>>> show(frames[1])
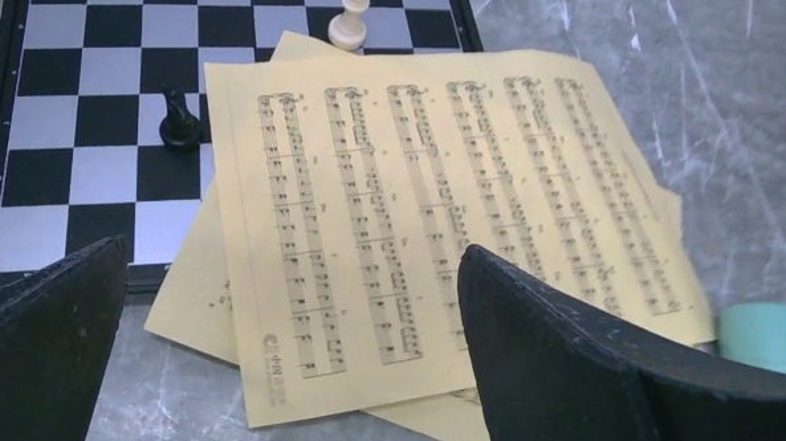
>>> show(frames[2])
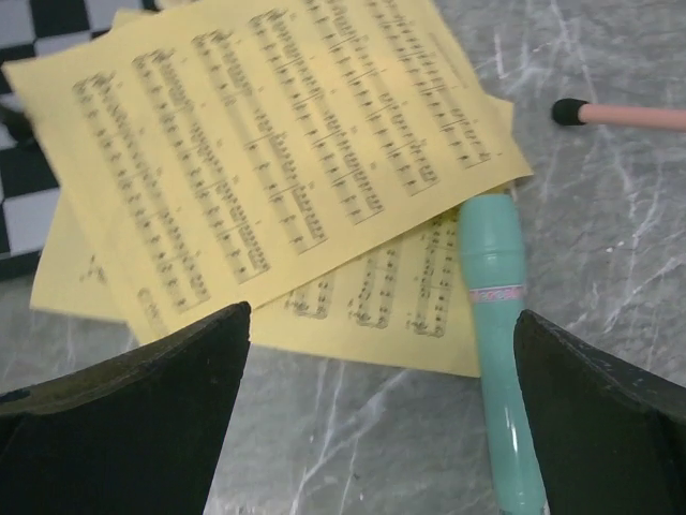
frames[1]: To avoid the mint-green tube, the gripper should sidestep left.
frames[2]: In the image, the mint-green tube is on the right.
